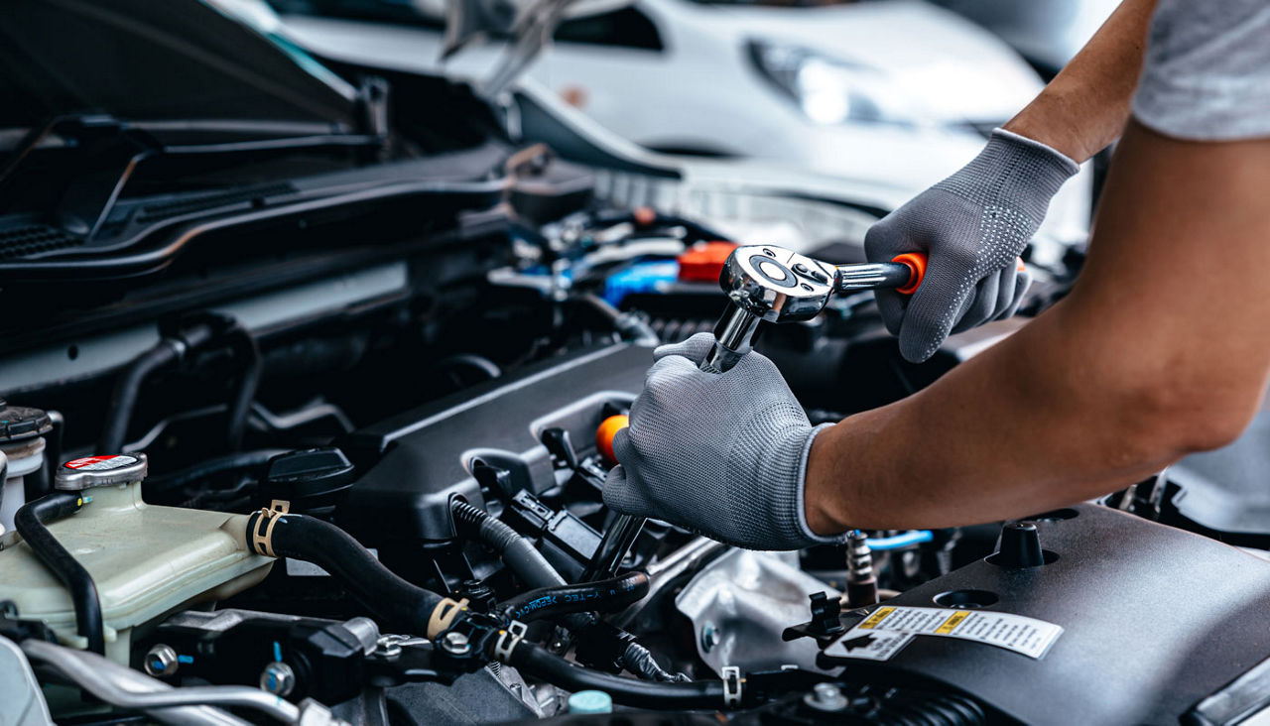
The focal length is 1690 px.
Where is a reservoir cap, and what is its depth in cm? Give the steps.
Position in the image: (99, 471)
Opposite edges: (54, 479), (145, 465)
Apparent span = √((145 − 54)² + (479 − 465)²) = 92 px
True span ≈ 6.2 cm
Distance from the camera = focal length × true span / apparent span = 1690 × 6.2 / 92 = 113.9 cm
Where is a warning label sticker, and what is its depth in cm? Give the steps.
Position in the image: (947, 626)
Opposite edges: (825, 652), (1061, 629)
Apparent span = √((1061 − 825)² + (652 − 629)²) = 237 px
True span ≈ 14.5 cm
Distance from the camera = focal length × true span / apparent span = 1690 × 14.5 / 237 = 103.4 cm
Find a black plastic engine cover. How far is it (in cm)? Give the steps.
Position in the image: (486, 435)
Opposite edges: (336, 517), (652, 354)
Apparent span = √((652 − 336)² + (517 − 354)²) = 356 px
True span ≈ 26.5 cm
Distance from the camera = focal length × true span / apparent span = 1690 × 26.5 / 356 = 125.8 cm
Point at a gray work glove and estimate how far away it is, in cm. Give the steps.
Position in the image: (716, 452)
Opposite edges: (645, 386), (816, 544)
Apparent span = √((816 − 645)² + (544 − 386)²) = 233 px
True span ≈ 14.3 cm
Distance from the camera = focal length × true span / apparent span = 1690 × 14.3 / 233 = 103.7 cm
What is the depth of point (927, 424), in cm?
92.9
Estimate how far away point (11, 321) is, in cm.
129.5
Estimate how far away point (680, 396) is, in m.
1.061
